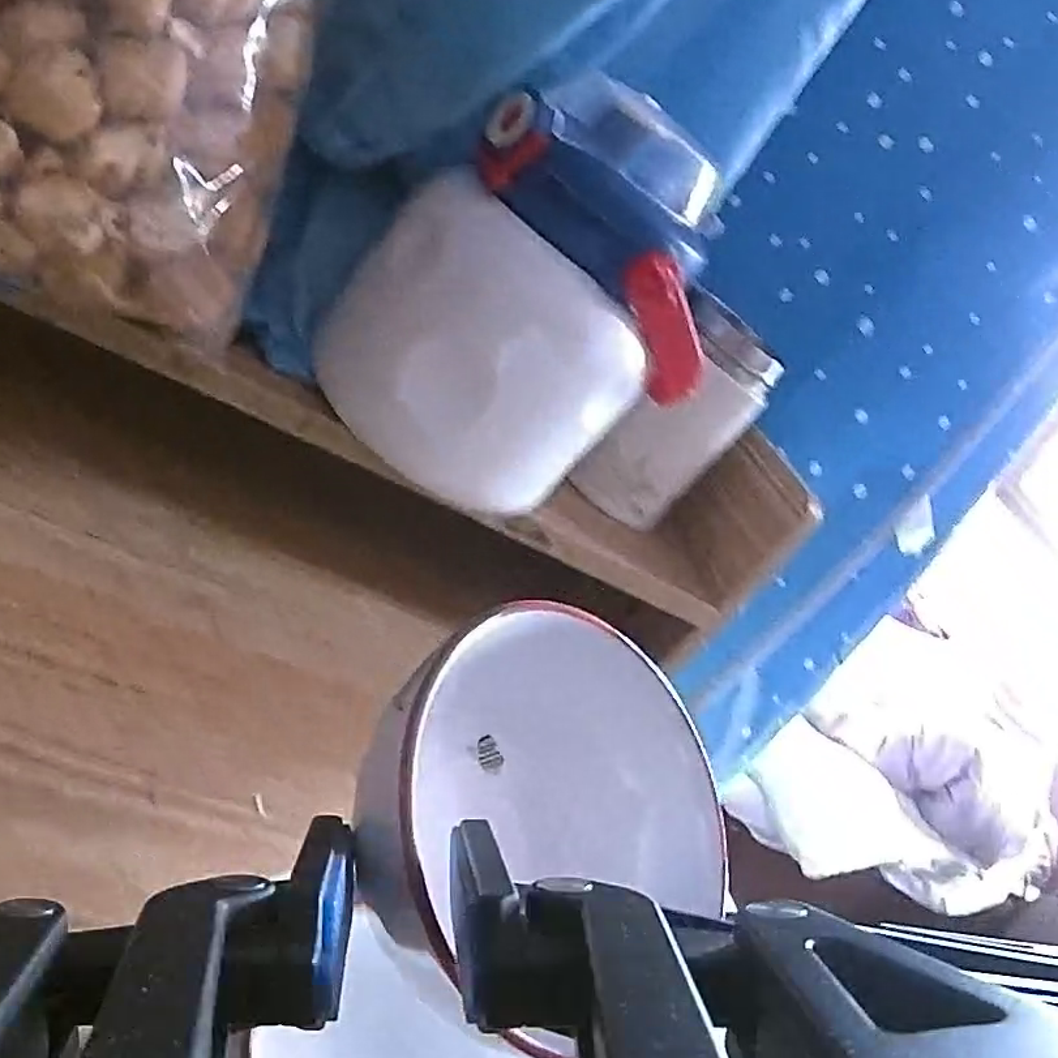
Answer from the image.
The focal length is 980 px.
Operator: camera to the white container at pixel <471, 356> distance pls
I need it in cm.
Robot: about 32.3 cm
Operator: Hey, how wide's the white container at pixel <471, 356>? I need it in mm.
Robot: about 107 mm
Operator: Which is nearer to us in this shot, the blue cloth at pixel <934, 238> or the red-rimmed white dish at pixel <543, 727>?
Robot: the red-rimmed white dish
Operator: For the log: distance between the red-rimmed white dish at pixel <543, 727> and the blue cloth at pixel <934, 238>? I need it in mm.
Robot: about 427 mm
